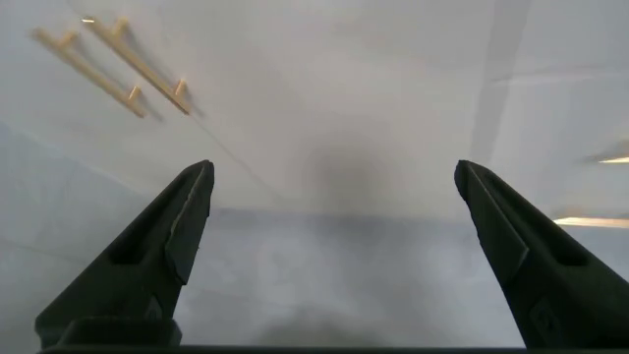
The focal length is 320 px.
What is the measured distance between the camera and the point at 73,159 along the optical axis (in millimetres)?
695

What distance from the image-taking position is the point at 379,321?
2.564 feet

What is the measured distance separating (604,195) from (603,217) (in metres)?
0.10

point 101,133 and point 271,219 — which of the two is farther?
point 271,219

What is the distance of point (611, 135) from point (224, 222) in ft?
3.15

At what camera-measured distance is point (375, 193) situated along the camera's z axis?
62.8 centimetres

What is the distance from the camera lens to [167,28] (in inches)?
12.68

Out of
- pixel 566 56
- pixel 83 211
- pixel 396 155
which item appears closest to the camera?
pixel 566 56

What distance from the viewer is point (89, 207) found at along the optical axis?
78.7 cm

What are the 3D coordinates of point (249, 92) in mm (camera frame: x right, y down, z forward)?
(-79, -104, 403)

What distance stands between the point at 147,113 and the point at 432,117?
397 millimetres

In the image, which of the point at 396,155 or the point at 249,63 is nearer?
the point at 249,63

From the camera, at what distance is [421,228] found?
84.9cm

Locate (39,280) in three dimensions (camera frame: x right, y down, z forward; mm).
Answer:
(-600, 231, 707)

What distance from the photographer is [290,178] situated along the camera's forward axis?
0.63 metres

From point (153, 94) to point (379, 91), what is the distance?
0.29 m

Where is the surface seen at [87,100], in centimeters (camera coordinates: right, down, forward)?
(-32.4, -10.9, 46.4)

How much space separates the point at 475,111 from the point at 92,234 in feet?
2.88

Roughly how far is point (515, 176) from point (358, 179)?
0.800ft

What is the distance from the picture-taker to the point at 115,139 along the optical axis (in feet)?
1.87

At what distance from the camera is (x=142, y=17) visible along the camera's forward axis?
0.31 m

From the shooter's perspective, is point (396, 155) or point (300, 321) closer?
point (396, 155)

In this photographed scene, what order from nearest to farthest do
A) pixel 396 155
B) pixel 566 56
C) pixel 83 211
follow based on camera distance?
pixel 566 56 < pixel 396 155 < pixel 83 211
